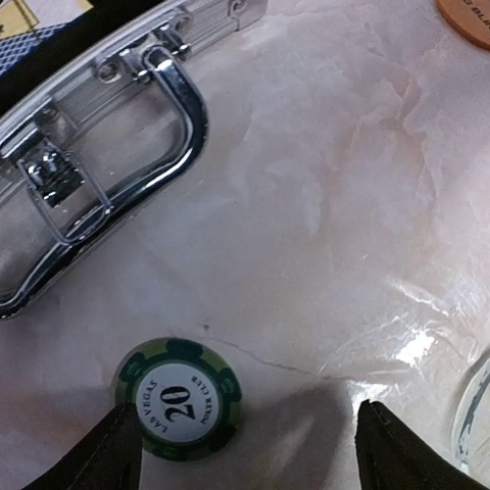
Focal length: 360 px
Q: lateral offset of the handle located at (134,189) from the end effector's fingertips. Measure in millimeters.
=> Left: 34 millimeters
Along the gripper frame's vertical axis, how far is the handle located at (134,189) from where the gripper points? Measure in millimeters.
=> Up: 56 millimeters
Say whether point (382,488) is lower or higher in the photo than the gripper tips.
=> Lower
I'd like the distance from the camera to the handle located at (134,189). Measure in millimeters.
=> 104 millimeters
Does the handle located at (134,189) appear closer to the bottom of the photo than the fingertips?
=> No
